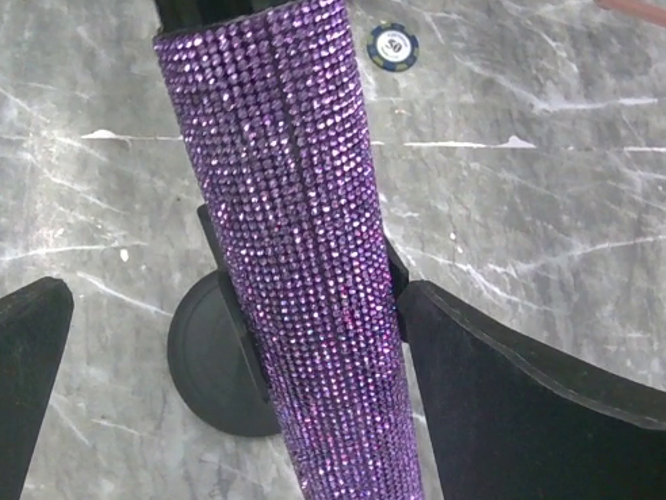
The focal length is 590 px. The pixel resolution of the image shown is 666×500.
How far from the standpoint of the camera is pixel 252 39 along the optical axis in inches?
4.13

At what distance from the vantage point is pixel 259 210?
0.398 ft

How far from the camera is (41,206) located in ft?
1.226

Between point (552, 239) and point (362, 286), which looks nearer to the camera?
point (362, 286)

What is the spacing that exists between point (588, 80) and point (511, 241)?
0.152m

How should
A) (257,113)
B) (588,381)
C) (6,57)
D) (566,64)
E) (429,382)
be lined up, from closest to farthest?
(588,381) < (257,113) < (429,382) < (6,57) < (566,64)

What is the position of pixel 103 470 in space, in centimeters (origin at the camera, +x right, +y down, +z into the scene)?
(-14.1, 13.5, 34.9)

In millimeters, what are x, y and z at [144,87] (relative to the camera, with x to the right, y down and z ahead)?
(-137, -117, 406)

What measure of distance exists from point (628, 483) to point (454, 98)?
415 millimetres

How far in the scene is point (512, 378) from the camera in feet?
0.303

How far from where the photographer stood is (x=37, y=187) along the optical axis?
37.6 cm

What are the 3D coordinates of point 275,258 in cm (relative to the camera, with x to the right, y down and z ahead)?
(-1.3, 0.2, 12.6)

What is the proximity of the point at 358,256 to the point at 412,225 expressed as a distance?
0.972 feet

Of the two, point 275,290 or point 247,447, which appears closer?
point 275,290

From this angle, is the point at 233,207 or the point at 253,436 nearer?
the point at 233,207

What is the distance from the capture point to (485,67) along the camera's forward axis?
1.523 ft

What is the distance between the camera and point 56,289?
13.6 centimetres

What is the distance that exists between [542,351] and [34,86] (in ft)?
1.318

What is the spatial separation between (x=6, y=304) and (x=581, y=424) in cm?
10.6

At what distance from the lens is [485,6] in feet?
1.566

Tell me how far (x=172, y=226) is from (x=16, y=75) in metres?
0.160

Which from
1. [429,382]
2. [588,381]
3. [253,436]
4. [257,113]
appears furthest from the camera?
[253,436]

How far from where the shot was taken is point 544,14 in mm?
486
